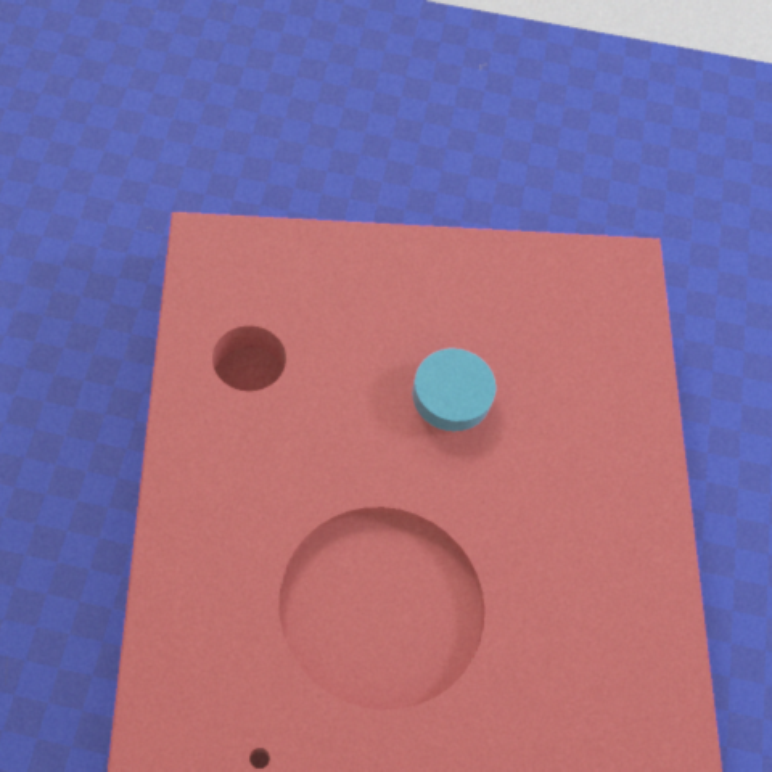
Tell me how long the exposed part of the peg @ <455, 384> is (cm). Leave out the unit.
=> 0.6
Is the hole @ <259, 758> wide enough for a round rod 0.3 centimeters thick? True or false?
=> true
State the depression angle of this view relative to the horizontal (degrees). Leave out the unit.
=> 63
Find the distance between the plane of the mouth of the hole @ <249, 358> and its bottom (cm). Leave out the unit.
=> 1.2
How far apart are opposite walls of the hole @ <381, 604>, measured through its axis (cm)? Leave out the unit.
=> 4.7
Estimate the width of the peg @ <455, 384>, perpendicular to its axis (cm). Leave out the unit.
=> 2.0
